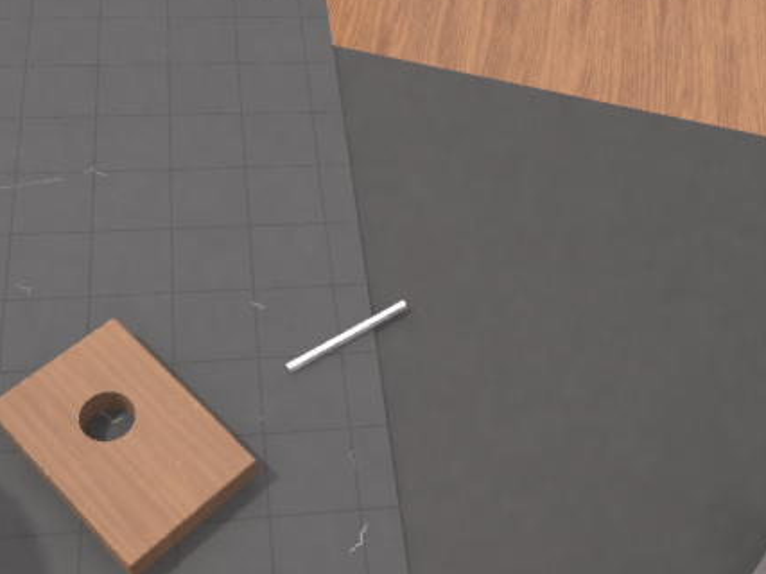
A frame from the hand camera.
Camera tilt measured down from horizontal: 55 deg
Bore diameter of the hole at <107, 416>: 0.7 in
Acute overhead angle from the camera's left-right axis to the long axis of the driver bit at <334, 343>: 36 deg
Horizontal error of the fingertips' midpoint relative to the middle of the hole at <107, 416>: 5.7 in
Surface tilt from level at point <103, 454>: 0 deg
